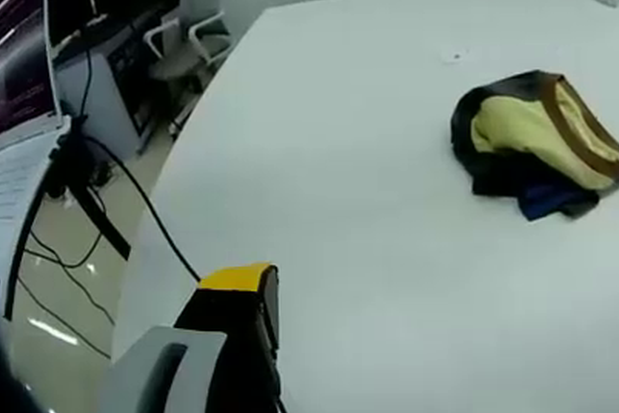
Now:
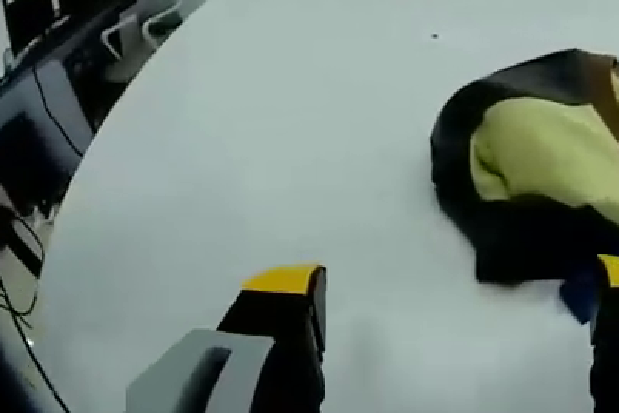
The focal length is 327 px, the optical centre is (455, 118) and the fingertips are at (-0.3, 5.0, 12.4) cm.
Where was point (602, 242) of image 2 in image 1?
[544, 178]
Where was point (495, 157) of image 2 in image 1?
[484, 129]
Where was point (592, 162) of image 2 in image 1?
[536, 132]
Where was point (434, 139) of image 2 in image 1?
[453, 119]
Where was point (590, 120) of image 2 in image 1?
[537, 110]
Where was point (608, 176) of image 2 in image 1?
[545, 140]
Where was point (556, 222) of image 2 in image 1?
[518, 164]
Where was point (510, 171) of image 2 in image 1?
[492, 136]
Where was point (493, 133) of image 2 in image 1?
[484, 115]
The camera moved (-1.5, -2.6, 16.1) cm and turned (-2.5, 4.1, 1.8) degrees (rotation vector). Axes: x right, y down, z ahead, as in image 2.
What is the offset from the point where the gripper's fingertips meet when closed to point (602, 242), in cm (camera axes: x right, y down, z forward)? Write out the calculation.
Same point in image 1: (544, 178)
Lens distortion: too large to triangulate
Depth ≈ 15.6 cm
Right of the camera ≈ 8.0 cm
Down from the camera ≈ 6.8 cm
Offset = (right, down, depth) - fingertips = (8.0, 6.8, 15.6) - (-0.3, 5.0, 12.4) = (8.3, 1.8, 3.2) cm
Would closing now pinch that exact spot? no
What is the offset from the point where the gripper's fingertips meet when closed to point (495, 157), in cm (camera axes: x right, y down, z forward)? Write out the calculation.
Same point in image 1: (484, 129)
Lens distortion: small
With the camera's turn undone = (484, 129) rotated by (2.5, -4.1, -1.8) degrees = (461, 114)
Parallax in y = 114 - 157 = -43 px
Pixels from centre = 114 - 118 = -4 px
Depth = (focal length × move down - pixels from centre × move ahead) / parallax = (327 × (-2.6) - (-4) × 16.1) / (-43) = (-850.2 - (-64.4)) / (-43) = -785.8 / (-43) = 18.3 cm
Right of the camera = (x - centre x) × depth / focal length = (495 - 455) × 18.3 / 327 = 2.2 cm
Down from the camera = (y - centre y) × depth / focal length = (157 - 118) × 18.3 / 327 = 2.2 cm
Offset = (right, down, depth) - fingertips = (2.2, 2.2, 18.3) - (-0.3, 5.0, 12.4) = (2.5, -2.8, 5.9) cm
Would closing now pinch that exact spot? no
